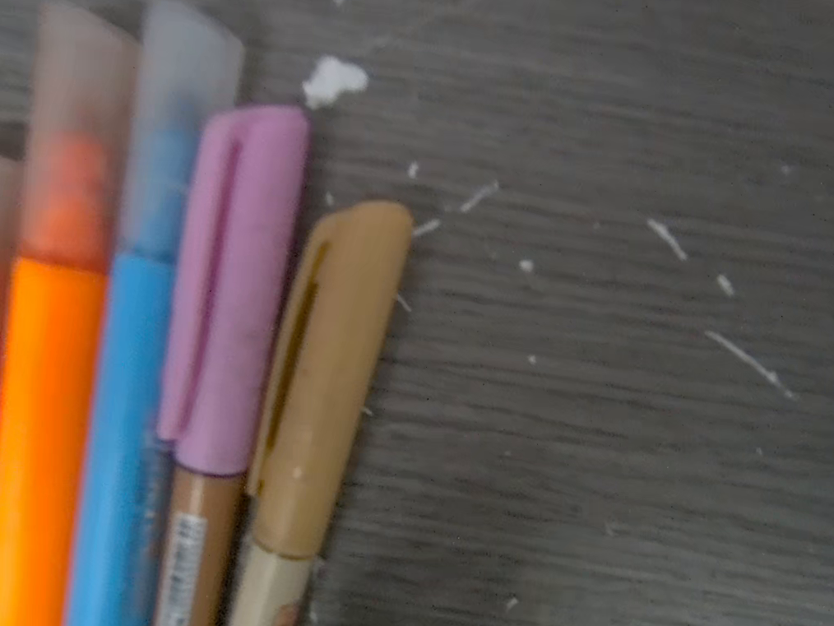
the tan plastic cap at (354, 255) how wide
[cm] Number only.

1.8

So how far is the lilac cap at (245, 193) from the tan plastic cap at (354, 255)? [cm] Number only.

1.9

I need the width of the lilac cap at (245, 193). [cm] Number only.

1.6

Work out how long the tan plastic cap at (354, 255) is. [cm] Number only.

5.7

